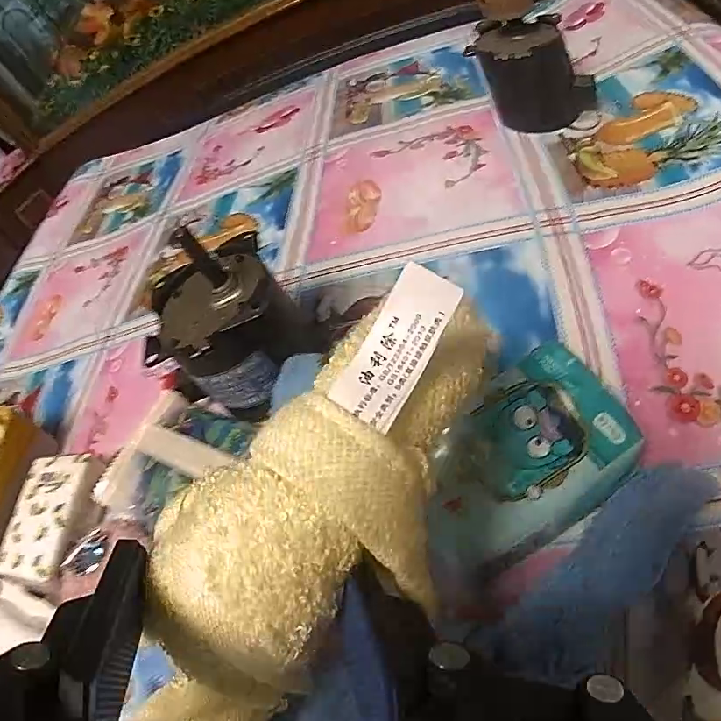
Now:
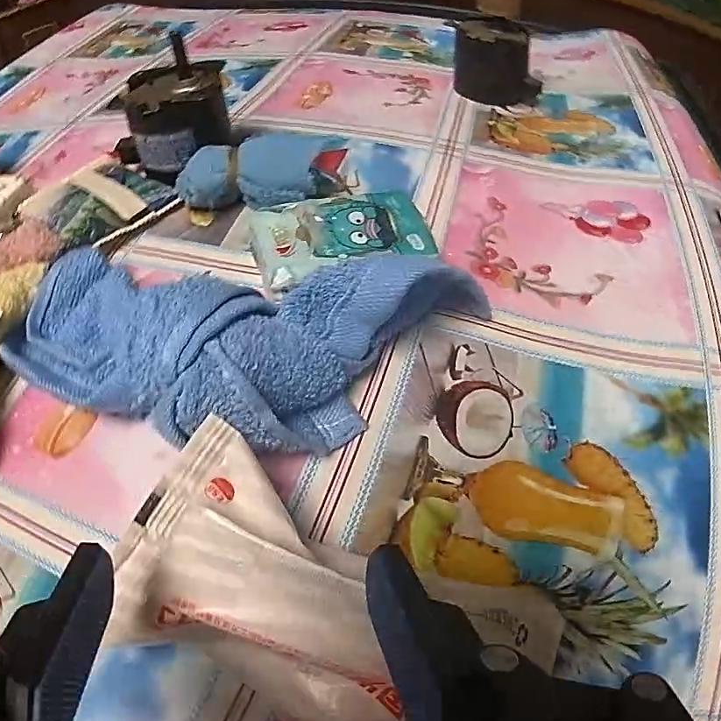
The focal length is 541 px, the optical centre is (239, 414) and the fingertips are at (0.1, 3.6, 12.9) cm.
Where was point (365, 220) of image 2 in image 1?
[536, 416]
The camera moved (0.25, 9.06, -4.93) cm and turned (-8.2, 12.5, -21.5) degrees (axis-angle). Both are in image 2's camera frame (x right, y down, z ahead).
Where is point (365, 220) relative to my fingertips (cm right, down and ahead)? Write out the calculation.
Match in image 1: (536, 416)
Lens distortion: too large to triangulate
Depth ≈ 22.2 cm
Right of the camera ≈ 5.6 cm
Down from the camera ≈ -8.5 cm
From the fingertips = (right, down, depth) − fingertips = (5.6, -8.5, 22.2) − (0.1, 3.6, 12.9) = (5.5, -12.1, 9.3) cm
Would the fingertips close on that exact spot? no
